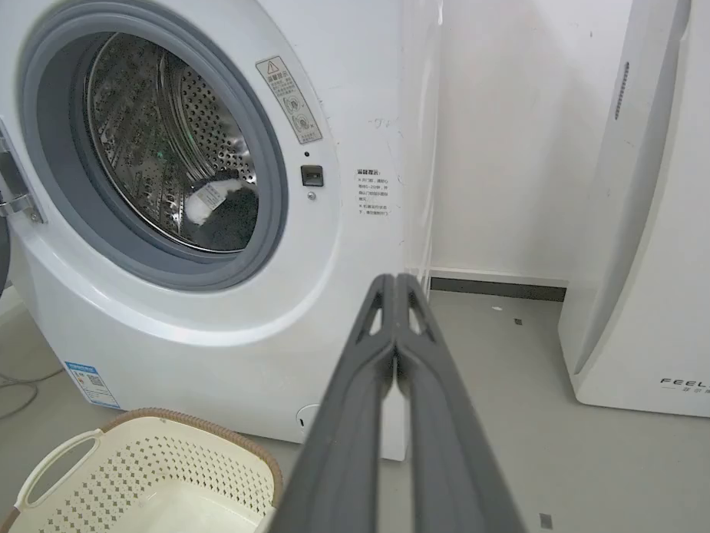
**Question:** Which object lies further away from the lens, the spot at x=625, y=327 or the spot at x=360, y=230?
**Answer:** The spot at x=625, y=327.

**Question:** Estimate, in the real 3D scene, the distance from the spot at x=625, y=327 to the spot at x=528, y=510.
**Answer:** Roughly 0.308 metres.

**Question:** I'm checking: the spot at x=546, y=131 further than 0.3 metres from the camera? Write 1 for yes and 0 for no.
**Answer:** 1

